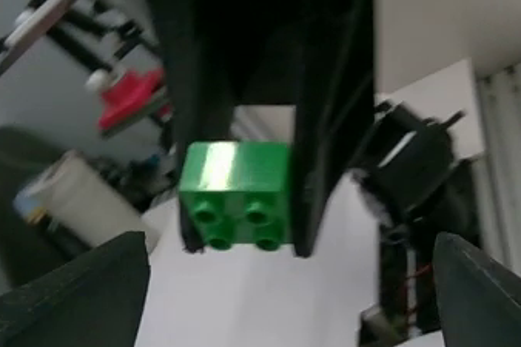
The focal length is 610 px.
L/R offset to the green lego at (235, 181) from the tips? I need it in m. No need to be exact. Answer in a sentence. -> The lateral move that lines the hand up with the green lego at (235, 181) is 0.02 meters to the left.
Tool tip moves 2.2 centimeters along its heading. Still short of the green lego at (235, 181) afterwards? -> Yes
